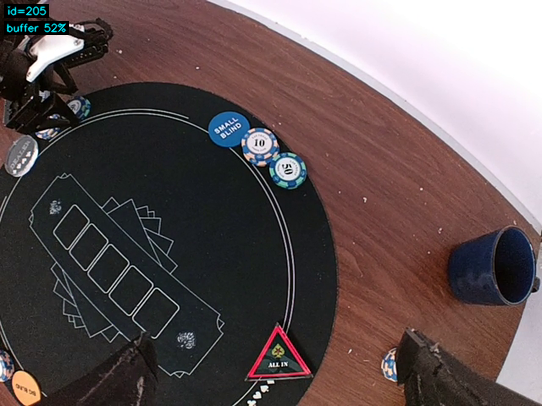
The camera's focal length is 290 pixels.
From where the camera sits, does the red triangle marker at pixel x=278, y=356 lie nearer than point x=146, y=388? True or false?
false
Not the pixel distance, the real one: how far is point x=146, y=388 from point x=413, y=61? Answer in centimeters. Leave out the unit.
42.2
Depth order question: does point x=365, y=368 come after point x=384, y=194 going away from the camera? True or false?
false
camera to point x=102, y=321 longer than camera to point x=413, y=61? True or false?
false
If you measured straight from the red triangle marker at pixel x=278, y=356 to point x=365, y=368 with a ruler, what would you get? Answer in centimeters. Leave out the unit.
10.0
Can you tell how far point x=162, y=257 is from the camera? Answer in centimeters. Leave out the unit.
27.8
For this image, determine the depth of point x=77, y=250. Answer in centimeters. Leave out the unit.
26.6
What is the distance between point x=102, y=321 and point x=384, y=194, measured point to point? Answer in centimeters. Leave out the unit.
35.3
